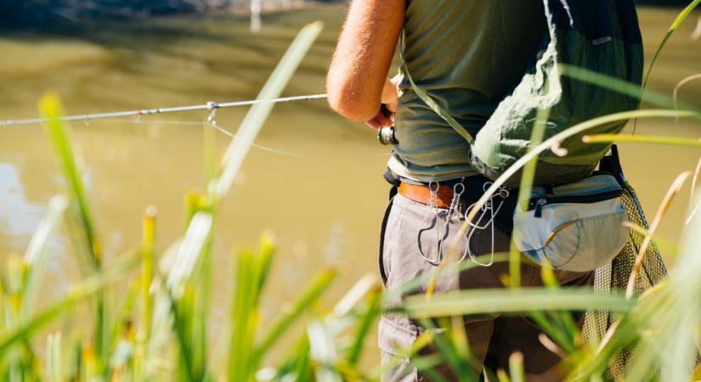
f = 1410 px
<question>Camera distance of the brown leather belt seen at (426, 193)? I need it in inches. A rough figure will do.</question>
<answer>Somewhere near 101 in.</answer>
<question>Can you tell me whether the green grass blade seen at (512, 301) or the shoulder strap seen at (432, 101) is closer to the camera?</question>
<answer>The green grass blade is nearer.</answer>
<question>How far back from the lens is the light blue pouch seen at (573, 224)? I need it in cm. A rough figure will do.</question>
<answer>It's 241 cm away.</answer>
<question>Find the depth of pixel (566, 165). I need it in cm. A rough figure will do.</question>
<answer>It's 235 cm away.</answer>
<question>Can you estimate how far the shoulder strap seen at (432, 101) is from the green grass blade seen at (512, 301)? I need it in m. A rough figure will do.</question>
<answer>Estimated: 0.95 m.</answer>
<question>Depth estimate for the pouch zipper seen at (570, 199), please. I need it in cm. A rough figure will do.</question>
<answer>The pouch zipper seen at (570, 199) sits about 243 cm away.</answer>
